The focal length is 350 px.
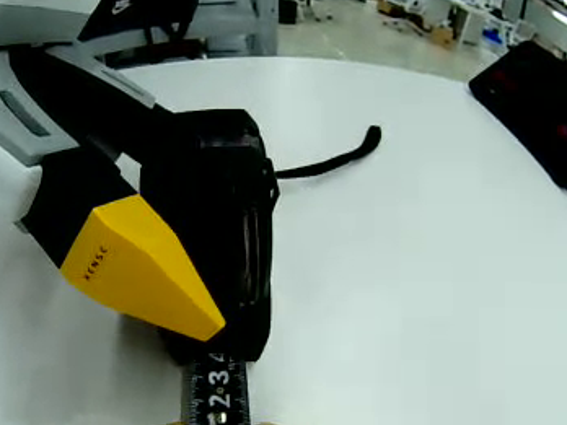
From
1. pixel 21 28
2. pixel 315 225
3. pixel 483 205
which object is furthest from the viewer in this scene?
pixel 483 205

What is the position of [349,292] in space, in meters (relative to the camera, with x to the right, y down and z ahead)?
(0.035, 0.041, 0.176)

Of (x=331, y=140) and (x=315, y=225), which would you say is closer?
(x=315, y=225)

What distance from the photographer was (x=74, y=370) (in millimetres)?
125

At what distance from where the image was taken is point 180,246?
0.319 feet

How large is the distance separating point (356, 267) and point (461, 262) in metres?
0.076

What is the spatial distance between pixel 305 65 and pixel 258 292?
363mm

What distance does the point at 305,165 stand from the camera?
0.251 meters

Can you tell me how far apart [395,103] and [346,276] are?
0.811 ft

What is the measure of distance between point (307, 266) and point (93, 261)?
0.400 ft

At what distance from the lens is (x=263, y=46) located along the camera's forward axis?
842mm

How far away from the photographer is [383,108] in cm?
34.0

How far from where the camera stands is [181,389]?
0.424 feet

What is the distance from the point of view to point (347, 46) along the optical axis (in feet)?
9.289

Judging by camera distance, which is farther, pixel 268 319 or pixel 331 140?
pixel 331 140

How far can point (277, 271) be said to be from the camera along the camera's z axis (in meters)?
0.181

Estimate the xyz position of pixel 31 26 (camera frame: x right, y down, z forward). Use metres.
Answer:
(-0.093, -0.078, 0.094)

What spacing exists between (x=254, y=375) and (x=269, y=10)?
0.855m

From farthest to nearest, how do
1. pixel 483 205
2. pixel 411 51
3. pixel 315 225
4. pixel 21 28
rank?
pixel 411 51 > pixel 483 205 > pixel 315 225 > pixel 21 28

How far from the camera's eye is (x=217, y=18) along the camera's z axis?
825mm

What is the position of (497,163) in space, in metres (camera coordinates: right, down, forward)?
(0.218, -0.055, 0.299)

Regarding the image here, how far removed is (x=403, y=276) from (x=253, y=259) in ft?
0.360

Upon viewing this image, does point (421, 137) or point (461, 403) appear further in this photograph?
point (421, 137)
